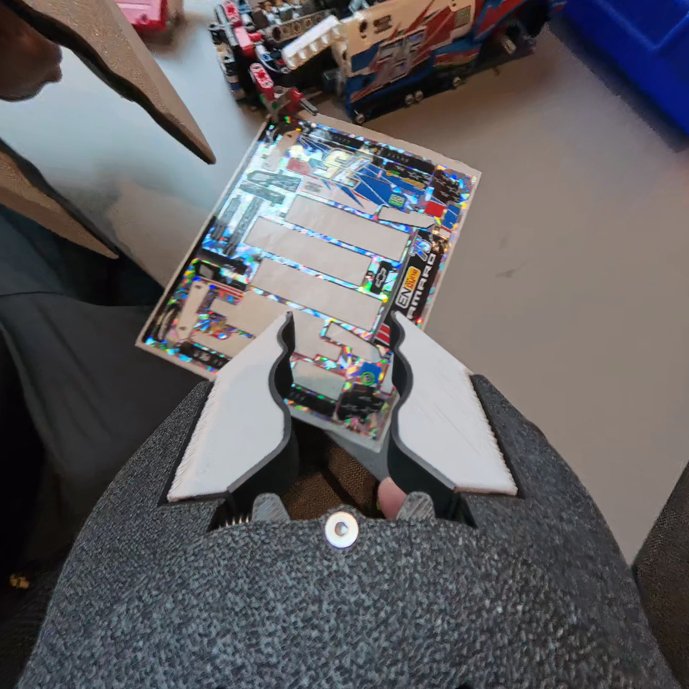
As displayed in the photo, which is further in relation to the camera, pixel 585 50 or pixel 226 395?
pixel 585 50

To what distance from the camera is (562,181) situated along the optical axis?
0.202 meters

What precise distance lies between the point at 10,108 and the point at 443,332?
355mm

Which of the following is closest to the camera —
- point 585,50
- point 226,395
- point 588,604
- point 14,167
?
point 588,604

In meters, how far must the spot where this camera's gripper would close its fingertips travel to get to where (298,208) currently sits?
0.097

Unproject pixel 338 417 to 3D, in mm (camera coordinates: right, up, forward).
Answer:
(-3, -43, 168)

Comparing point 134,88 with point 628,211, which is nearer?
point 134,88

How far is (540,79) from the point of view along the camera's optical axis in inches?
8.73

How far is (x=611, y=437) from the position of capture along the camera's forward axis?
0.538 ft

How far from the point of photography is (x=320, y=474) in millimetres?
649

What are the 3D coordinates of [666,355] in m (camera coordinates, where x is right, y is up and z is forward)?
(0.194, -0.006, 0.174)

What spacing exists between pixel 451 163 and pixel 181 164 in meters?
0.192

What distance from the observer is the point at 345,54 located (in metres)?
0.183

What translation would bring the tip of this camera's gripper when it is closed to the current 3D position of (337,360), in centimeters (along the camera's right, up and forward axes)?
(-0.4, -2.4, 2.2)

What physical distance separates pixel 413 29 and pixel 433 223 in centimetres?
11.7

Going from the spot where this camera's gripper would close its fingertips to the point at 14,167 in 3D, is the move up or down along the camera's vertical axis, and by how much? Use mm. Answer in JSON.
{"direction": "up", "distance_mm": 56}

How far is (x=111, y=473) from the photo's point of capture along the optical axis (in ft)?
0.763

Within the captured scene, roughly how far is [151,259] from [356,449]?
0.178 meters

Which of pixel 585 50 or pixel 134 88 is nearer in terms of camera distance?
pixel 134 88

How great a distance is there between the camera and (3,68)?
0.143 metres

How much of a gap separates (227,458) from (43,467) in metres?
0.284

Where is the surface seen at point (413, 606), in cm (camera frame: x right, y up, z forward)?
(1.0, -3.9, 4.3)

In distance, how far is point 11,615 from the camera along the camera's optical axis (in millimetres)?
171

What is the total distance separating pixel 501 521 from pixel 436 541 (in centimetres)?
1.6

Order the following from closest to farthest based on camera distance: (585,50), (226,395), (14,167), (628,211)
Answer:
(226,395) < (14,167) < (628,211) < (585,50)

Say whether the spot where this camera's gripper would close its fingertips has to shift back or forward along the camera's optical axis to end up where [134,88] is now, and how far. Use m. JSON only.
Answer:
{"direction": "back", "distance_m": 0.030}

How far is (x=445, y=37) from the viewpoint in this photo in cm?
19.2
